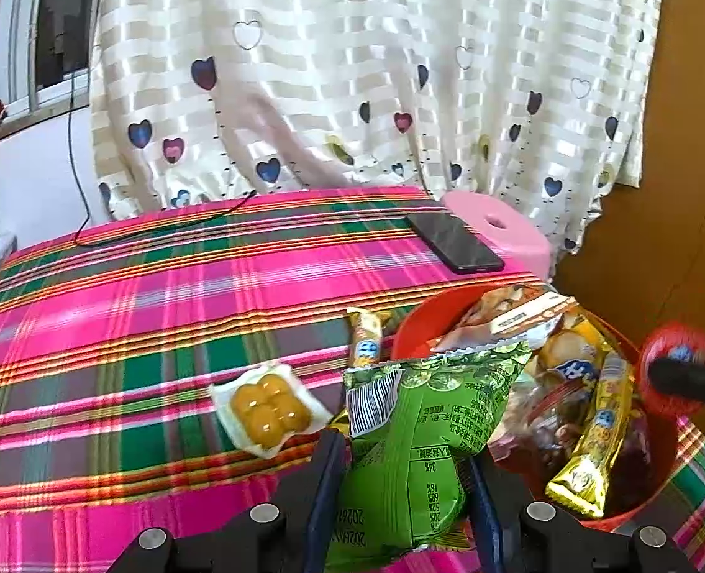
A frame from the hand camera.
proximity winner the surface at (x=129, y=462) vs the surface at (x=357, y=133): the surface at (x=129, y=462)
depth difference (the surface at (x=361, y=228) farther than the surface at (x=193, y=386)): 256mm
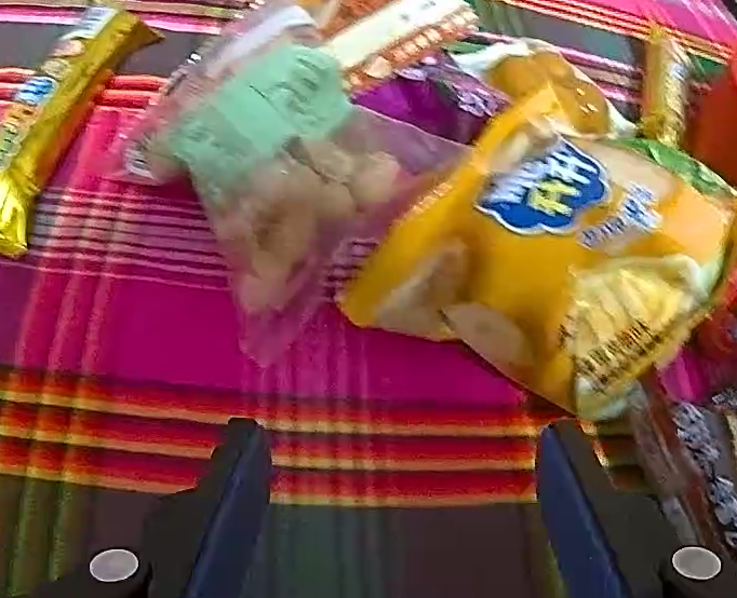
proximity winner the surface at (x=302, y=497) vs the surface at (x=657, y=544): the surface at (x=657, y=544)
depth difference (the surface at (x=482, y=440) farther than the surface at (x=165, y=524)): 91mm
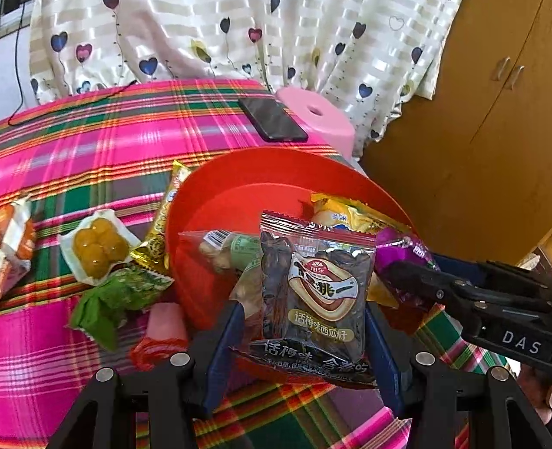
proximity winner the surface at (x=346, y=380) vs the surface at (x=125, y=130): the surface at (x=346, y=380)
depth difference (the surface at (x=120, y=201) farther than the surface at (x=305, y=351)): 152mm
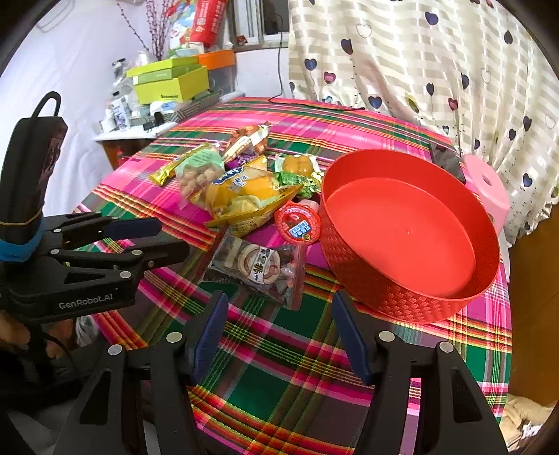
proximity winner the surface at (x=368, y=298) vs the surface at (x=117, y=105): the surface at (x=368, y=298)
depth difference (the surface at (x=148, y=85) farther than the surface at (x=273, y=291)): 328mm
